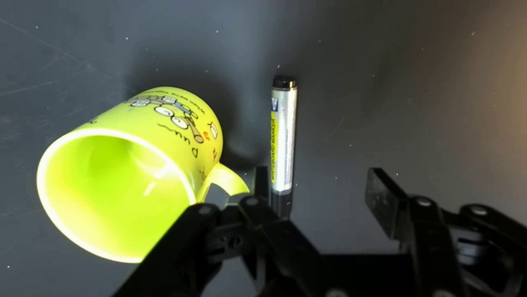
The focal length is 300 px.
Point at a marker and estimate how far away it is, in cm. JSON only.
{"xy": [284, 83], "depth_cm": 22.1}
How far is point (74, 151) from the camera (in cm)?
17.6
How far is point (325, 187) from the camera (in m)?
0.272
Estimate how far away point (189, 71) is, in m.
0.232
